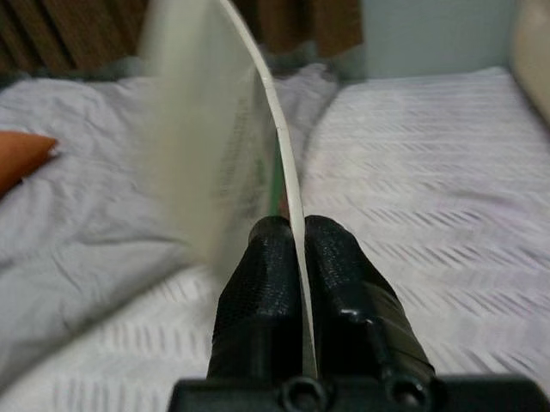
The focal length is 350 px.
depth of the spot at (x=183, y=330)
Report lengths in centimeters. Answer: Roughly 41.8 centimeters.
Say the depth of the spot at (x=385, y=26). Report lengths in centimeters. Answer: It's 83.6 centimeters away.
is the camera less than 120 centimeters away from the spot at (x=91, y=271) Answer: Yes.
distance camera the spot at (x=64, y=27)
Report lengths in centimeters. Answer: I'd say 101.2 centimeters.
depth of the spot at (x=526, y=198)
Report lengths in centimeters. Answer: Close to 47.4 centimeters.
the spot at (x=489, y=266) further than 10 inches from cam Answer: Yes.
